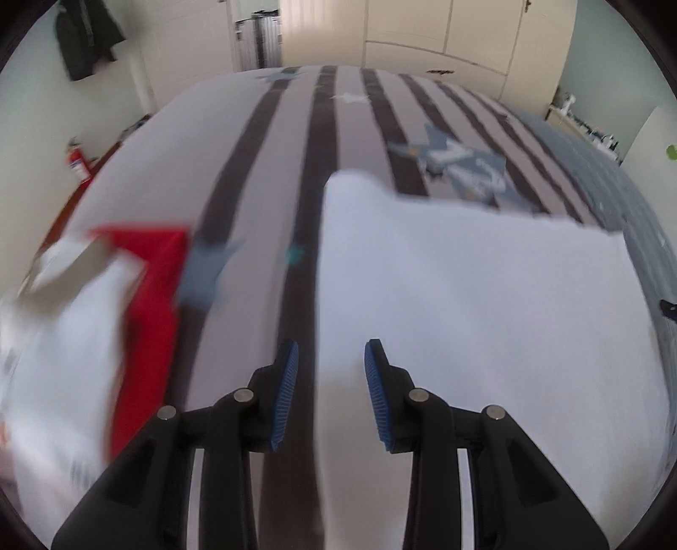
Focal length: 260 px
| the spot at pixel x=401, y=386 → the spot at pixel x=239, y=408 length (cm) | 5.4 |
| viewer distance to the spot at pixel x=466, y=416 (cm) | 6.6 |
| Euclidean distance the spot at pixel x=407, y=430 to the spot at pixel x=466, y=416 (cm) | 2.1 |
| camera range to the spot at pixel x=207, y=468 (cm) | 4.7 |
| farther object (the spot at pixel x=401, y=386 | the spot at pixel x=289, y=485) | spot at pixel x=289, y=485 |
